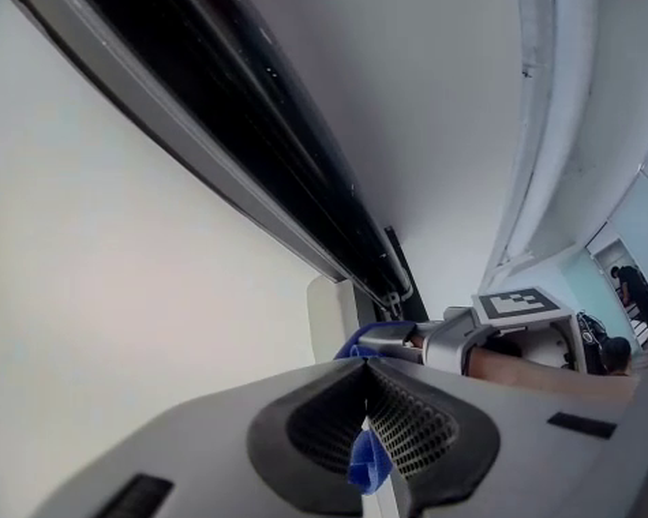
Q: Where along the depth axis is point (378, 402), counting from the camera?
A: ~87 mm
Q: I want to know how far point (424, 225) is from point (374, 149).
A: ~208 mm
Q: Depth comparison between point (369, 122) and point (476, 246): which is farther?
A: point (476, 246)
